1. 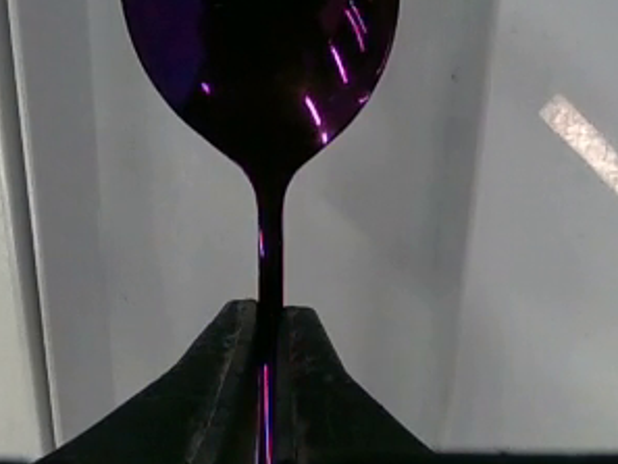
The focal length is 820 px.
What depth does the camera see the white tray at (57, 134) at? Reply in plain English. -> Measured from the camera, the white tray at (57, 134) is 0.182 meters away.
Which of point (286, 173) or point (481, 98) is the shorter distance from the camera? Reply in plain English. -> Weighing point (286, 173) against point (481, 98) for camera distance, the nearer is point (286, 173).
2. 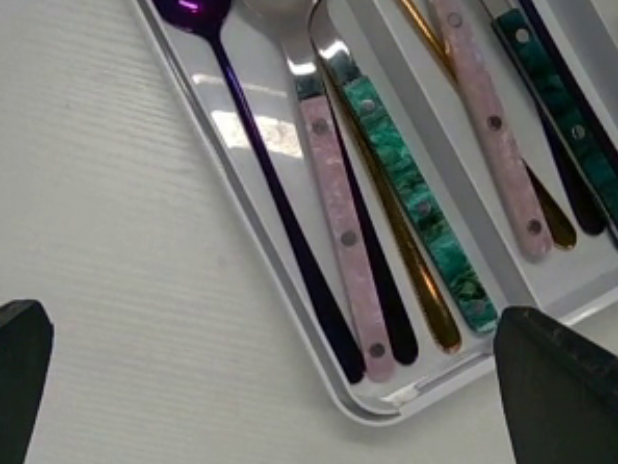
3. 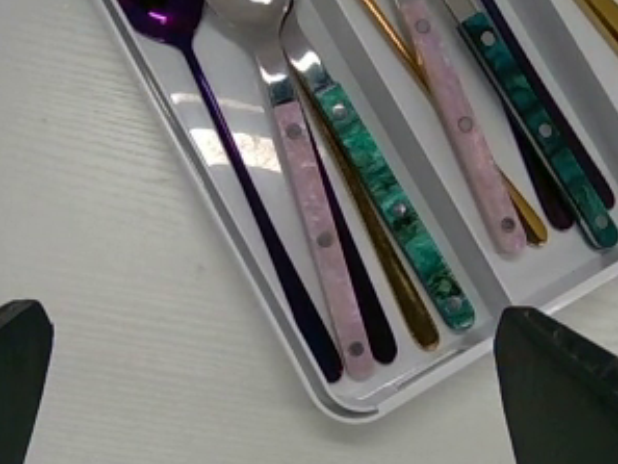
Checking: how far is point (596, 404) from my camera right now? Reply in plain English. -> The camera sees point (596, 404) at a depth of 0.101 meters.
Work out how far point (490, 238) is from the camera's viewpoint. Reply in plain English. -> From the viewpoint of this photo, point (490, 238) is 0.346 meters away.
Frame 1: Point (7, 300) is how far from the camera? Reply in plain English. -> From where the picture was taken, point (7, 300) is about 0.201 meters away.
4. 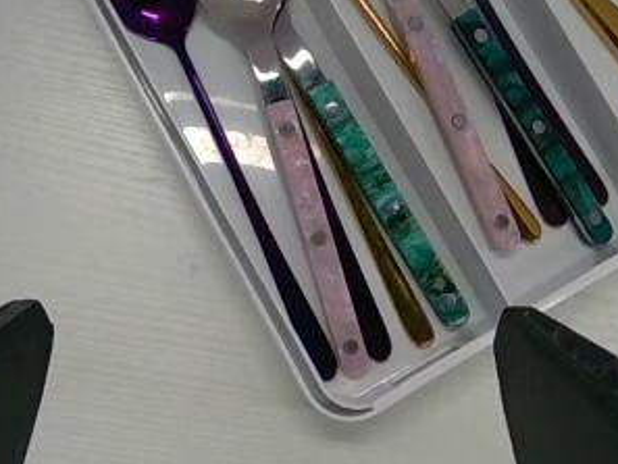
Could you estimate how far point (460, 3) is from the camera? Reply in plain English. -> The depth of point (460, 3) is 0.352 meters.
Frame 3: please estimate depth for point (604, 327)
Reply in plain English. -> Point (604, 327) lies at roughly 0.350 meters from the camera.
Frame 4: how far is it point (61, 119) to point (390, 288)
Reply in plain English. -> The estimated distance from point (390, 288) to point (61, 119) is 0.155 meters.
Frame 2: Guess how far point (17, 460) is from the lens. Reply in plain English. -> The estimated depth of point (17, 460) from the camera is 0.136 meters.
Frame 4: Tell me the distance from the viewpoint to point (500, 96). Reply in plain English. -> The camera sees point (500, 96) at a depth of 0.347 meters.
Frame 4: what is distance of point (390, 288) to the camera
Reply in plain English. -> In camera coordinates, point (390, 288) has a depth of 0.337 meters.
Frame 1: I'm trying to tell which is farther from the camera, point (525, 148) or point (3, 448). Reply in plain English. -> Between point (3, 448) and point (525, 148), the one that lies farther from the camera is point (3, 448).
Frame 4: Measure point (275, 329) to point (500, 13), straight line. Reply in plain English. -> distance from point (275, 329) to point (500, 13) is roughly 0.173 meters
